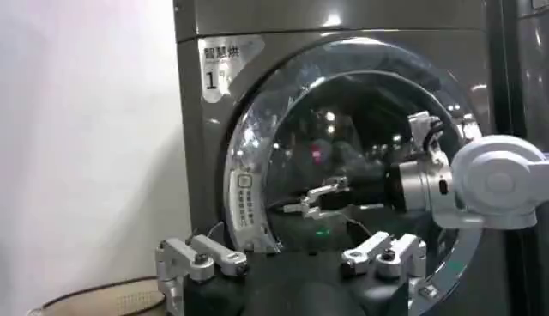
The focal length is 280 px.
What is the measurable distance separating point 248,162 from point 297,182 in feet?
0.350

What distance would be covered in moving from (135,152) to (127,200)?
0.677 feet

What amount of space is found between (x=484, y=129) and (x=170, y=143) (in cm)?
109.6

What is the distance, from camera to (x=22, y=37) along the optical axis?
114.3 centimetres

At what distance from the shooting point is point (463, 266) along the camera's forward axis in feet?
1.796

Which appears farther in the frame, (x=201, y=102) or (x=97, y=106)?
(x=97, y=106)

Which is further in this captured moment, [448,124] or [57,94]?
[57,94]

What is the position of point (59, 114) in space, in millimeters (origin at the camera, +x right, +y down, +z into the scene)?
(-889, -194, 1157)

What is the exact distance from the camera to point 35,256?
1133 millimetres

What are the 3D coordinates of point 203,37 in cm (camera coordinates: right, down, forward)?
(-13.2, -23.0, 52.2)

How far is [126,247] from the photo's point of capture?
46.75 inches

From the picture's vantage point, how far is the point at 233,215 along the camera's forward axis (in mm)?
488

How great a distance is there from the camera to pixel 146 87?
3.969 feet

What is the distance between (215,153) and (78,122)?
0.965 m

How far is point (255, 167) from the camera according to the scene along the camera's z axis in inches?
19.63

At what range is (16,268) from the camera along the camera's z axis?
1.121m

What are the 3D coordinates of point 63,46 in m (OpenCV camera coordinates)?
(-0.876, -0.476, 1.164)

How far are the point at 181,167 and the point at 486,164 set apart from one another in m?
1.107

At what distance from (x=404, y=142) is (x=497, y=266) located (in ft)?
1.197

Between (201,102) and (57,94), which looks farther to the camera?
(57,94)

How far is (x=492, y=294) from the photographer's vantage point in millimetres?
616
